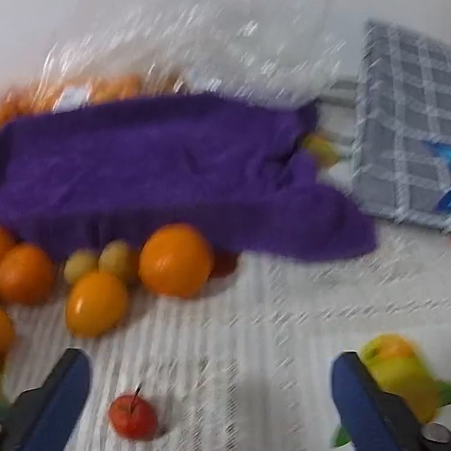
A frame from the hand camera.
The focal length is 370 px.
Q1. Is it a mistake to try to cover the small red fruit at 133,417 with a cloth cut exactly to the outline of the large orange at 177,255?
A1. no

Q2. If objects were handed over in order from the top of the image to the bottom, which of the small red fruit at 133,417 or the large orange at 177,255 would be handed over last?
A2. the small red fruit

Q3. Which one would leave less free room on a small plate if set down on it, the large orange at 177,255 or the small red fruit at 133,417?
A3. the large orange

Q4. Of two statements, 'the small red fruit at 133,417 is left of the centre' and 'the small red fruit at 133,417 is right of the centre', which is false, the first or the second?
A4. the second

